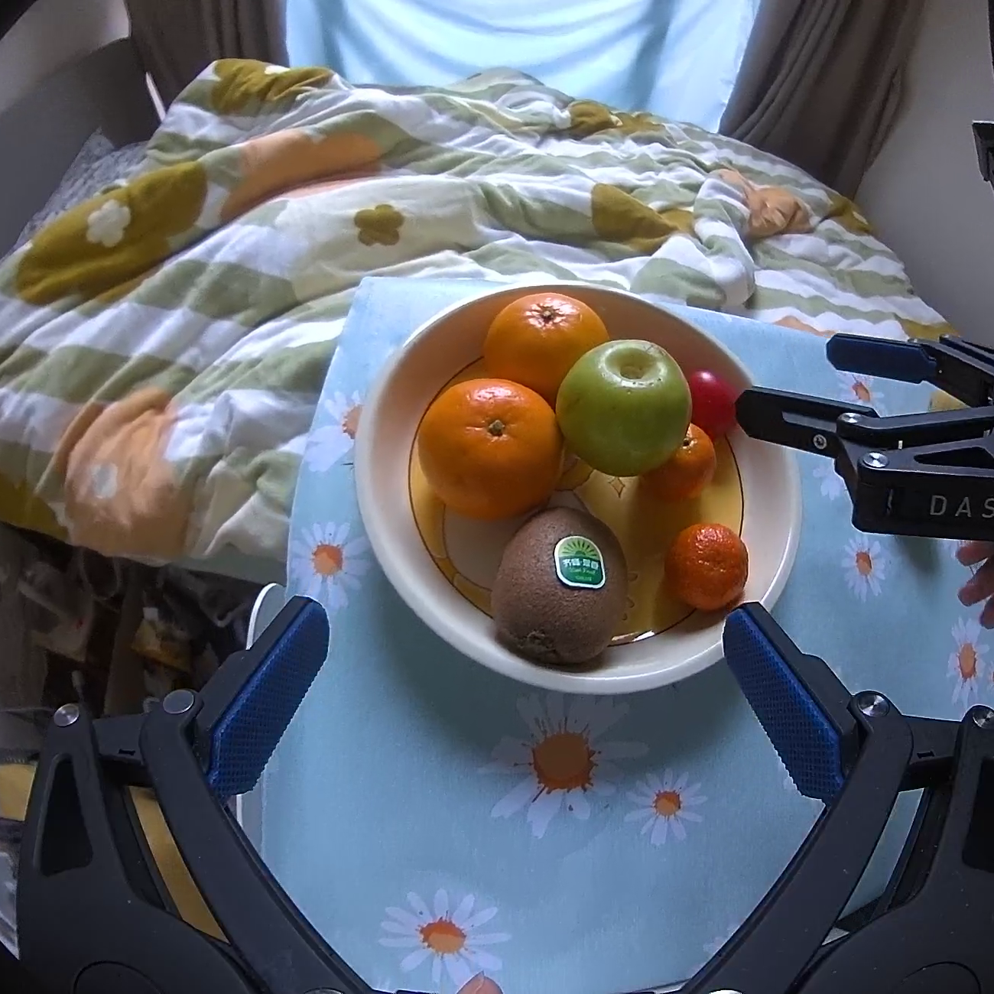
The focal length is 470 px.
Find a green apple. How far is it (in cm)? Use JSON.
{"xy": [624, 406], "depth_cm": 16.0}
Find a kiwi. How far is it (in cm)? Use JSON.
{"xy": [559, 586], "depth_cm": 15.0}
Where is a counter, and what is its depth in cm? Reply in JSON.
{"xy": [609, 842], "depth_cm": 14.7}
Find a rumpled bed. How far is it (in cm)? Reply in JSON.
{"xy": [188, 268], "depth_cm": 45.0}
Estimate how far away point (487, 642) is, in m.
0.155
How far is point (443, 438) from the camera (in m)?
0.171
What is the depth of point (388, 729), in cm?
16.1
